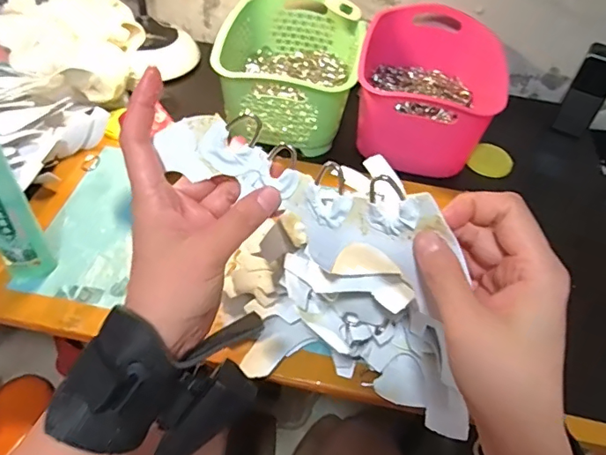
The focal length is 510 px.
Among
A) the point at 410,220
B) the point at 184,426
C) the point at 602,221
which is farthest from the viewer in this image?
the point at 602,221

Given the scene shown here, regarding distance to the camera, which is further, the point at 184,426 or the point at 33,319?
the point at 33,319

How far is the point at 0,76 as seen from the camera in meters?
0.66

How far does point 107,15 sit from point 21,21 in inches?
5.12

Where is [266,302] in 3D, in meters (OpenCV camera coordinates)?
(-0.038, 0.078, 0.521)

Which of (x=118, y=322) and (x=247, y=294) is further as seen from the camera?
(x=247, y=294)

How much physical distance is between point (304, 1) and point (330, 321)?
22.26 inches

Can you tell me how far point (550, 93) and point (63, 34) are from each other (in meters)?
0.78

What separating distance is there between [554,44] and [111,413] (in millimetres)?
833

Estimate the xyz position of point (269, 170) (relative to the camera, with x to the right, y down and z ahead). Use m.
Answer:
(-0.020, -0.034, 0.305)

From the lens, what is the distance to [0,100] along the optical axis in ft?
2.08

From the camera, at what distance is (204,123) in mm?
303

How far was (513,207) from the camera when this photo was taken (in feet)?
0.84

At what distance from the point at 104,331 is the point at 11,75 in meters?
0.53

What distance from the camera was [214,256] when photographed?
0.29m

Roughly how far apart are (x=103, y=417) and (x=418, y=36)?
733 millimetres

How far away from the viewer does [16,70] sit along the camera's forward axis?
0.67 metres

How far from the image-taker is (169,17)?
894mm

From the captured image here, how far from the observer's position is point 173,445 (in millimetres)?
311

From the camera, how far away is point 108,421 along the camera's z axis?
0.917ft

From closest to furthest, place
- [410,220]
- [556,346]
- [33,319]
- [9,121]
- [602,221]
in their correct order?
[556,346] < [410,220] < [33,319] < [9,121] < [602,221]

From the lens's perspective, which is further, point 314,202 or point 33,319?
point 33,319

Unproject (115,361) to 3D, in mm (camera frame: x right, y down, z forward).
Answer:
(-107, 77, 290)
